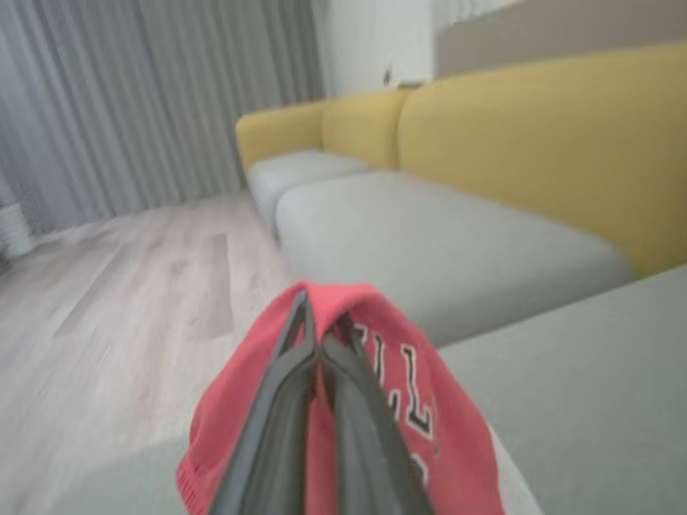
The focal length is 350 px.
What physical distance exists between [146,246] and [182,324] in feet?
3.843

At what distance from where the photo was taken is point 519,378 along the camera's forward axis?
36.6 centimetres

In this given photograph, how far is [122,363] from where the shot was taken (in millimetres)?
1064

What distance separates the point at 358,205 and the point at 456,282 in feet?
1.641

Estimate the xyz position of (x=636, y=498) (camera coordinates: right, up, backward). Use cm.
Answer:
(20.6, -16.9, -24.1)

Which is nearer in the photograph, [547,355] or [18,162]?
[547,355]

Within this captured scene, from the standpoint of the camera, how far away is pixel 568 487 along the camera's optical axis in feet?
0.834

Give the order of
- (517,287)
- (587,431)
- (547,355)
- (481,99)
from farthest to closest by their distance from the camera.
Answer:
(481,99) → (517,287) → (547,355) → (587,431)

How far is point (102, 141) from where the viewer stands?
2886 millimetres

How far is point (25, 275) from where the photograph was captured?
6.392 ft

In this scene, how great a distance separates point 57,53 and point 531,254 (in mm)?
3624

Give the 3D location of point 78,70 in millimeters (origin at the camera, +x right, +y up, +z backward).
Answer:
(-2147, 1529, -2673)

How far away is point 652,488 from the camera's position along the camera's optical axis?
0.245m

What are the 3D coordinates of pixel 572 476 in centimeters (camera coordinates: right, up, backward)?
(17.3, -16.5, -26.1)

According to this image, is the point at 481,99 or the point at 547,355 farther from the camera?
the point at 481,99

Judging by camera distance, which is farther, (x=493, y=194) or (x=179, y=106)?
(x=179, y=106)

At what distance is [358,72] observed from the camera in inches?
100.27

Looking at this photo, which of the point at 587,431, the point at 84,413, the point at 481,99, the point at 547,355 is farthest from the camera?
the point at 481,99

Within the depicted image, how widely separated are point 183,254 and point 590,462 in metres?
1.981

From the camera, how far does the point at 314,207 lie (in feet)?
3.741

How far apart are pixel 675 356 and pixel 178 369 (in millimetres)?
1092

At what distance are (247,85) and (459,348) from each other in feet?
10.924

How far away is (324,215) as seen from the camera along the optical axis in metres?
1.032
